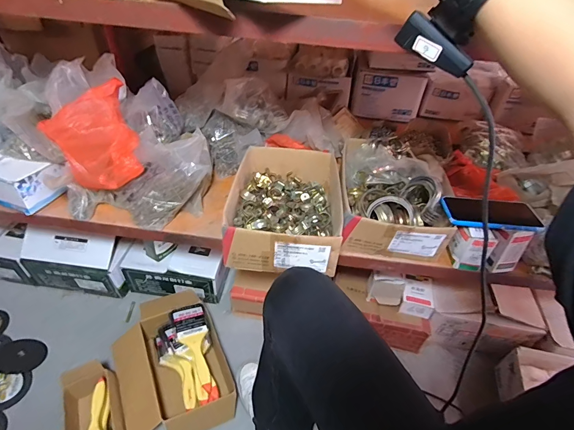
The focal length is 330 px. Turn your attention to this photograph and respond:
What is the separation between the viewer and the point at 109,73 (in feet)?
2.293

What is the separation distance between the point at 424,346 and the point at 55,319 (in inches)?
37.07

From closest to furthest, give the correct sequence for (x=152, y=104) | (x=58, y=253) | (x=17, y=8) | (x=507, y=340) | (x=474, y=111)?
(x=17, y=8), (x=152, y=104), (x=507, y=340), (x=58, y=253), (x=474, y=111)

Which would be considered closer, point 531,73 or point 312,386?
point 531,73

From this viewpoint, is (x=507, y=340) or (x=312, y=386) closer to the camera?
(x=312, y=386)

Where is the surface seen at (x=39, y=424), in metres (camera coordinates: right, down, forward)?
(-0.518, 0.440, 0.698)

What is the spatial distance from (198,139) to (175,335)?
435 millimetres

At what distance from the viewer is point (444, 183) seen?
2.234 ft

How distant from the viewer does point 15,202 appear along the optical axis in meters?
0.662

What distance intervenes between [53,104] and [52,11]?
0.220 meters

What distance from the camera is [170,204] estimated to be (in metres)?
0.667

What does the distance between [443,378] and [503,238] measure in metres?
0.400

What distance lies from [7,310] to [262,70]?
97.4 cm

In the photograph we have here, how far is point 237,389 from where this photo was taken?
73.0 centimetres

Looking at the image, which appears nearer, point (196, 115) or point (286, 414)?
point (286, 414)

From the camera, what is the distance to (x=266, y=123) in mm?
796

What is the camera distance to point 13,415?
2.297ft

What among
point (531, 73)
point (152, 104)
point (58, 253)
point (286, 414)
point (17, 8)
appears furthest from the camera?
point (58, 253)

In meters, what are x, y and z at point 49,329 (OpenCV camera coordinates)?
(-0.604, 0.290, 0.847)

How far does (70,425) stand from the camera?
634mm

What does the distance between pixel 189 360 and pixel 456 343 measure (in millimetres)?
631

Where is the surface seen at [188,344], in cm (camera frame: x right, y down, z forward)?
(-21.6, 28.5, 73.5)

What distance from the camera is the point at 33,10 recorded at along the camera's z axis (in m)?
0.407
